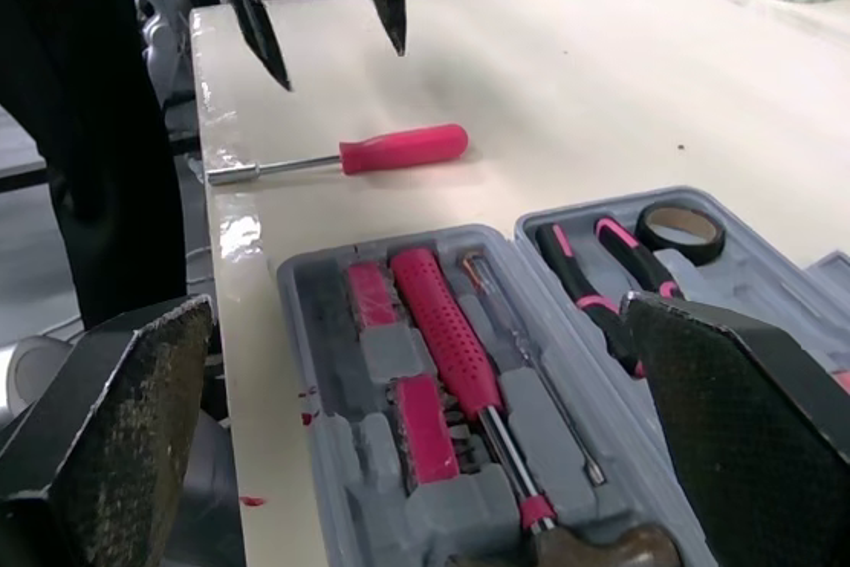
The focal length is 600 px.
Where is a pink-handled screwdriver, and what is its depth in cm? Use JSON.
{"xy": [430, 145], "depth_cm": 38.9}
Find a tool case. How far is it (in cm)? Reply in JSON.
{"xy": [393, 528], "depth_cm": 20.7}
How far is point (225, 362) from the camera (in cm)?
28.1
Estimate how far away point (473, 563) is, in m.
0.194
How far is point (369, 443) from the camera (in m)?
0.228
